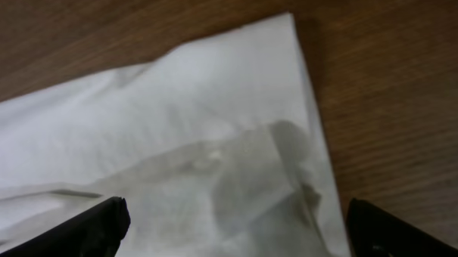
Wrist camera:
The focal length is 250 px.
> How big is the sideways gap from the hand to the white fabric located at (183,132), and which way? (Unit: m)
left by 0.034m
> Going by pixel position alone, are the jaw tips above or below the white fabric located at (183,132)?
below
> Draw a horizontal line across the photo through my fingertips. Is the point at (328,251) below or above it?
below
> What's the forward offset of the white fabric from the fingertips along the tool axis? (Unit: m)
0.063m
